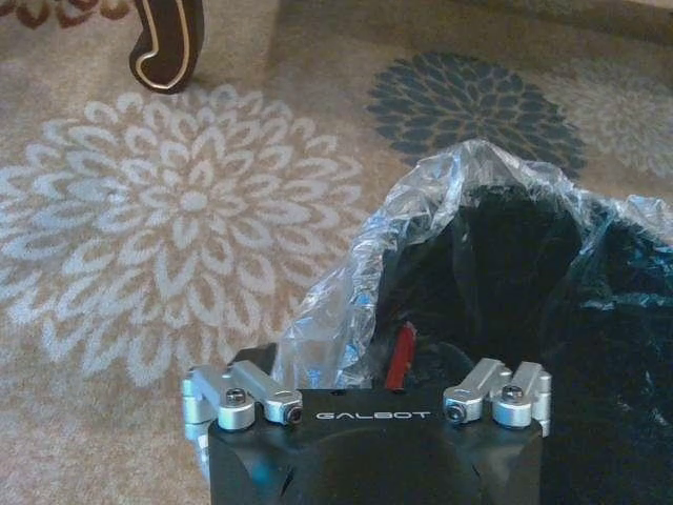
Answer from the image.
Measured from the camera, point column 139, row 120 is 56.5 cm away.
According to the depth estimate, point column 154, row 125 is 56.4 cm from the camera.
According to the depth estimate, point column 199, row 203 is 51.2 cm from the camera.
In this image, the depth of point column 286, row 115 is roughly 62.2 cm.
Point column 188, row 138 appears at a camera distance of 56.4 cm.
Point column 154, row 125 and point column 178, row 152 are 5.9 cm apart.
